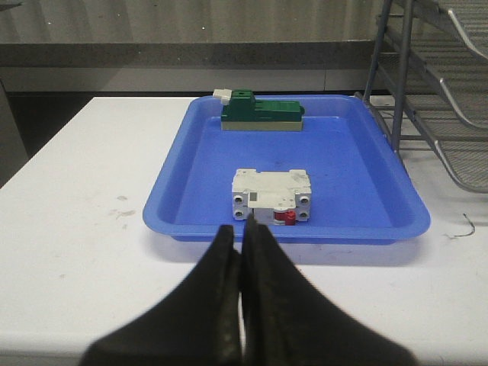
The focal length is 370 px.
Prompt: If the fingers spread to 4 in, is the white breaker too wide for them? Reply YES or NO.
Response: NO

Prompt: Where the white breaker is the reference, is the blue tray @ (367,202) right or left of it in the photo?
Response: Right

Prompt: Seen from the wrist camera, is moving the white breaker toward the rack @ (435,72) a move to the right or to the left?
Response: Right

